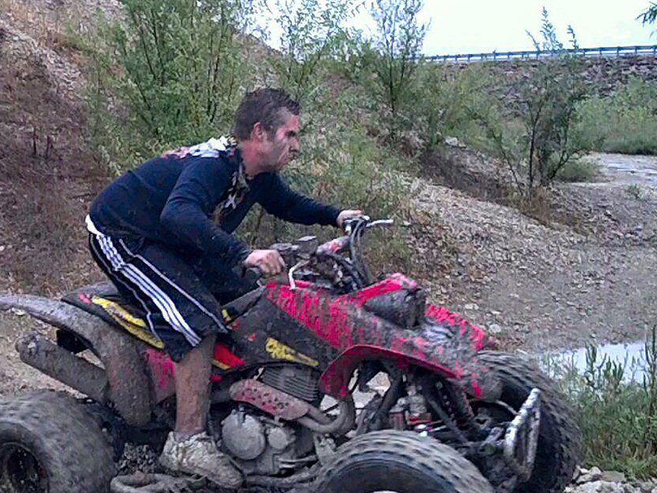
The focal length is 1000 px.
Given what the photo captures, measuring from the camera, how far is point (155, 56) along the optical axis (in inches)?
390

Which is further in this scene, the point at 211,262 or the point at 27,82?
the point at 27,82

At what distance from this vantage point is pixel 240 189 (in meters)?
4.50

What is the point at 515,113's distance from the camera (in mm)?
16255

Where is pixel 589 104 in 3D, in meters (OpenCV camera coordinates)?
(4.34, -2.37, 16.66)

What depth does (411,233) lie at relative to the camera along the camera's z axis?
12168mm

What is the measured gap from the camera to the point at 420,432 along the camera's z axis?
3.97 metres

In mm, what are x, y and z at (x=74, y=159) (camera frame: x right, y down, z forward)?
(-2764, -951, 10927)

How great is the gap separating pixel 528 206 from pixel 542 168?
3.19 feet

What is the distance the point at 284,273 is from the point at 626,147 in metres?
21.8

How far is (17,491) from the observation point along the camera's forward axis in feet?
15.2

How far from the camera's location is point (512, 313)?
35.8 ft

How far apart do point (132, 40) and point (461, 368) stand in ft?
24.0

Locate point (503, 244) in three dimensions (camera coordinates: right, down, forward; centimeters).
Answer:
(225, -3, 1286)

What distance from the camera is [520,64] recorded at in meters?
16.8

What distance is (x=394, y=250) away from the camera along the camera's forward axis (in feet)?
36.4

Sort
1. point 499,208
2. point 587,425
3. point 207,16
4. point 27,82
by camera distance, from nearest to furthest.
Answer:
point 587,425 < point 207,16 < point 27,82 < point 499,208

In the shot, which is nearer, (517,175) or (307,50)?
(307,50)

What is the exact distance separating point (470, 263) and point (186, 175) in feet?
26.8

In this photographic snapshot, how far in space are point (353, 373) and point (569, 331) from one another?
6783 mm

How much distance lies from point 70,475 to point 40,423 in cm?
28

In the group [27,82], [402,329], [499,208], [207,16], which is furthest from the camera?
[499,208]

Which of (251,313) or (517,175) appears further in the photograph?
(517,175)
